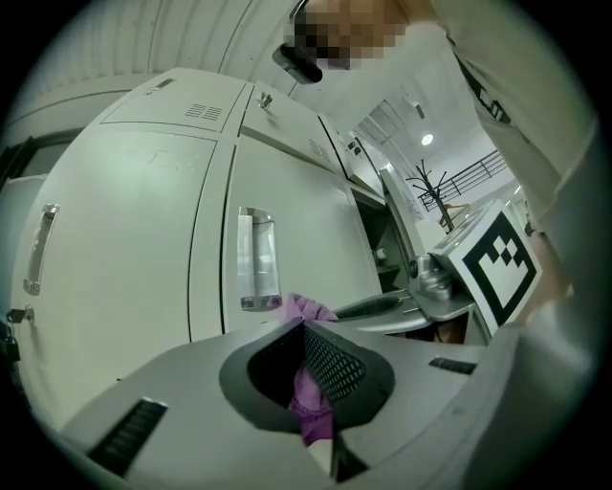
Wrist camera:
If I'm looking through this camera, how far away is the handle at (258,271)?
Maybe 13.9 centimetres.
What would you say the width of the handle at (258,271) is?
Looks like 4.0 centimetres.
